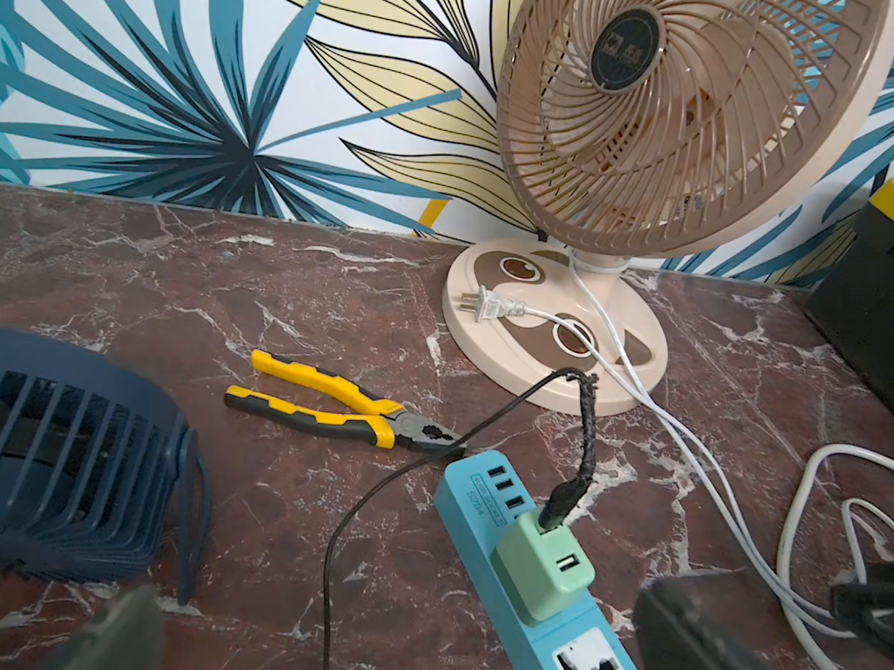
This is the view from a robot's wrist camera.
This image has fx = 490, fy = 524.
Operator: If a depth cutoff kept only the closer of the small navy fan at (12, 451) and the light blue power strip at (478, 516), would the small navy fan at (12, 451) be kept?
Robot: yes
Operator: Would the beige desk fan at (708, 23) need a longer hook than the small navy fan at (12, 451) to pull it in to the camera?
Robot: yes
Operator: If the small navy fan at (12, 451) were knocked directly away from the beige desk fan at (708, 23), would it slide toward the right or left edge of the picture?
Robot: left
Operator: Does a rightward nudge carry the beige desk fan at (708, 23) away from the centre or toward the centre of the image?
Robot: away from the centre
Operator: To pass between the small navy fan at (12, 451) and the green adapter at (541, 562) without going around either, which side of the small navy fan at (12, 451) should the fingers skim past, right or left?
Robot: right
